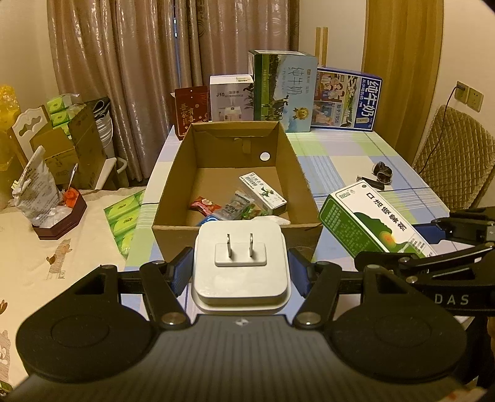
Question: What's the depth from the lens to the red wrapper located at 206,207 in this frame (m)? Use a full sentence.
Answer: In camera coordinates, the red wrapper located at 206,207 has a depth of 0.461 metres.

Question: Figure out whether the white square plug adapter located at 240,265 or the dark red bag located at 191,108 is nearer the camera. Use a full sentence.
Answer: Comparing how far the dark red bag located at 191,108 and the white square plug adapter located at 240,265 are from the camera, the nearer is the white square plug adapter.

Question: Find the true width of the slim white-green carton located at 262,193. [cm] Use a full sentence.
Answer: The real width of the slim white-green carton located at 262,193 is roughly 4.6 centimetres.

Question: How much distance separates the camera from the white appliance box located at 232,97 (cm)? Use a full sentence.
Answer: The distance from the camera to the white appliance box located at 232,97 is 66.2 centimetres.

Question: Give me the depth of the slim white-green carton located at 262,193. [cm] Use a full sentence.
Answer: From where the picture was taken, the slim white-green carton located at 262,193 is about 47.7 centimetres away.

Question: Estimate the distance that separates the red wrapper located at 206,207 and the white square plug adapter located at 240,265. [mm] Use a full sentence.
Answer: The red wrapper located at 206,207 and the white square plug adapter located at 240,265 sit about 341 millimetres from each other.

